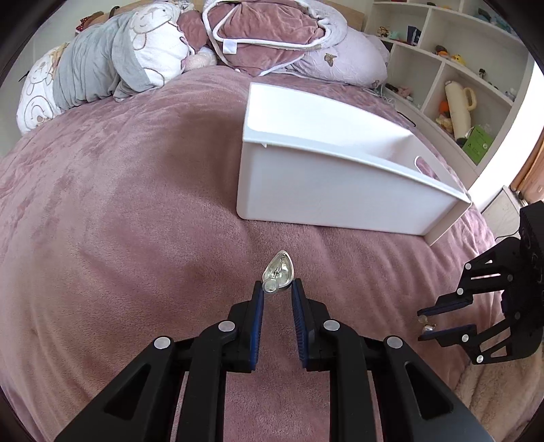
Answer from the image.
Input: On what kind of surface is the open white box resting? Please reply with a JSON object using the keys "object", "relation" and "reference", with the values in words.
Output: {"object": "open white box", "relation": "on", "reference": "pinkish-mauve fabric cover"}
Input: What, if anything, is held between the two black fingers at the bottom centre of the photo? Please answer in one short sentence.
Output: The gripper is holding a small, shiny, silver teardrop-shaped object.
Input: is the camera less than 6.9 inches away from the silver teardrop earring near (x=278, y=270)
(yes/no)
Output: Yes.
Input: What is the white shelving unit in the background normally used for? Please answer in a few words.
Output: Storing and displaying items.
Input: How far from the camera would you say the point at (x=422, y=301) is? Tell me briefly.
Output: The point at (x=422, y=301) lies at roughly 7.6 inches from the camera.
